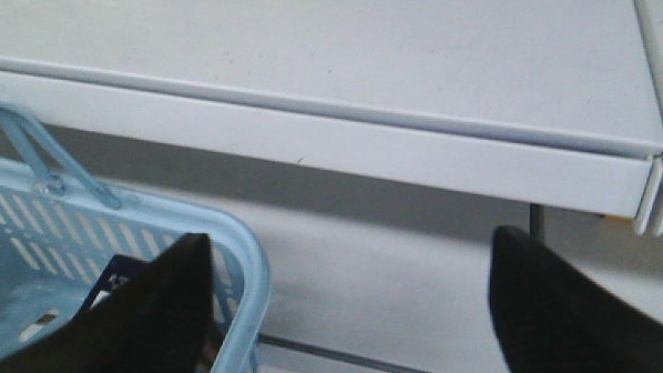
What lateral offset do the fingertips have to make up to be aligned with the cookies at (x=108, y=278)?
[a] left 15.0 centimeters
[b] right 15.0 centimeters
[a] left 15.0 centimeters
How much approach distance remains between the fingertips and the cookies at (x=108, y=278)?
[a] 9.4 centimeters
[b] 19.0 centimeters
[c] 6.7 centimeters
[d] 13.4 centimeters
[b] 19.0 centimeters
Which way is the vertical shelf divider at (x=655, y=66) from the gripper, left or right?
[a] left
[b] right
[b] right
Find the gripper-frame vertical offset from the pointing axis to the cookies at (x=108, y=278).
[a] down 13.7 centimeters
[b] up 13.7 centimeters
[a] down 13.7 centimeters
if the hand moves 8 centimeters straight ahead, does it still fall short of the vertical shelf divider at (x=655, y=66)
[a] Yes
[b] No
[a] Yes
